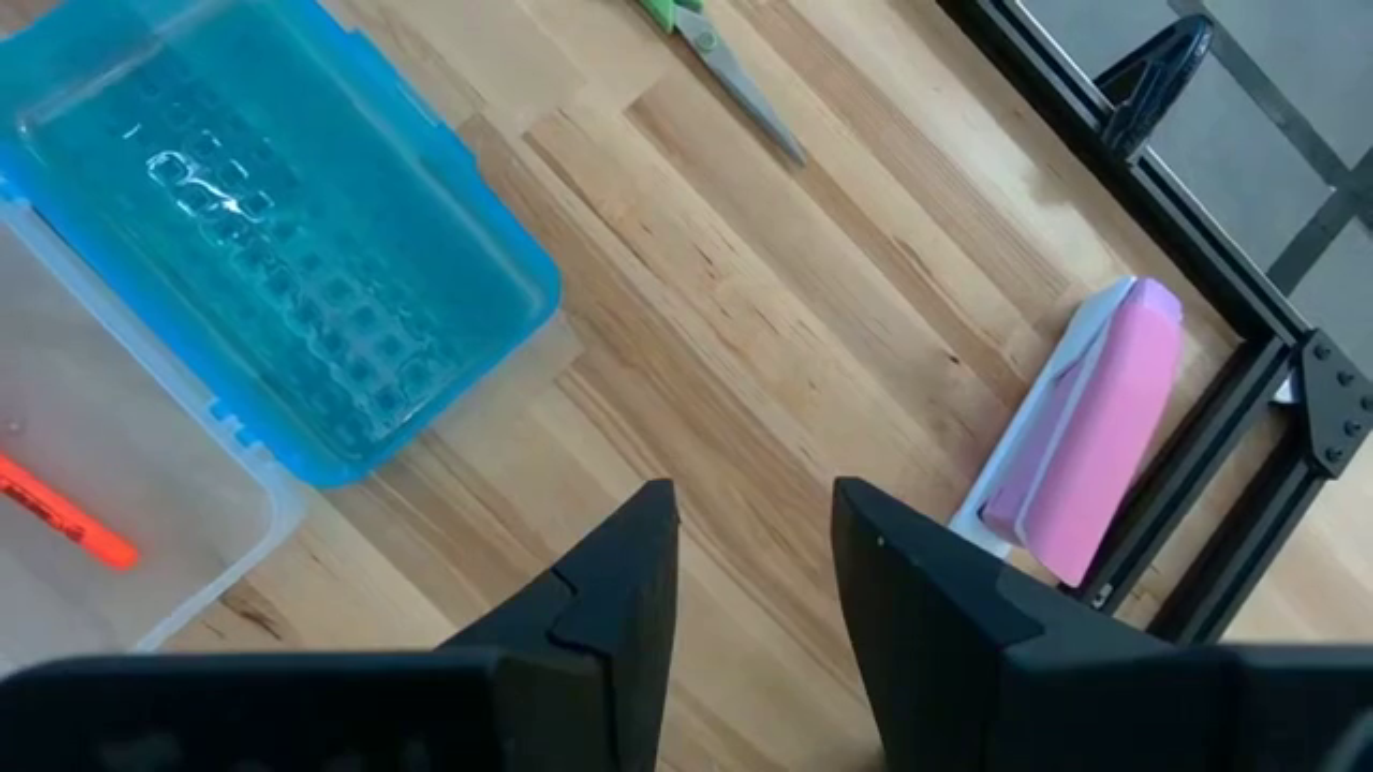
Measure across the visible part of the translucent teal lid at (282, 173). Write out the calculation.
Physical size ≈ 14.9 cm
Endpoints: (136, 312), (391, 70)
Size in the image = sqrt((391 - 136)^2 + (312 - 70)^2) = 352 px
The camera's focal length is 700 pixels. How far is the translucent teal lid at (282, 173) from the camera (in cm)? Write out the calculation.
Depth = focal length * physical size / size in the image = 700 * 14.9 / 352 = 29.6 cm
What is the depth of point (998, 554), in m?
0.359
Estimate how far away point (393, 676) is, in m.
0.035
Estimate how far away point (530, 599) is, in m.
0.067
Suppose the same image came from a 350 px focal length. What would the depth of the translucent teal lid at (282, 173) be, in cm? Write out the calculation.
Depth = focal length * physical size / size in the image = 350 * 14.9 / 352 = 14.8 cm
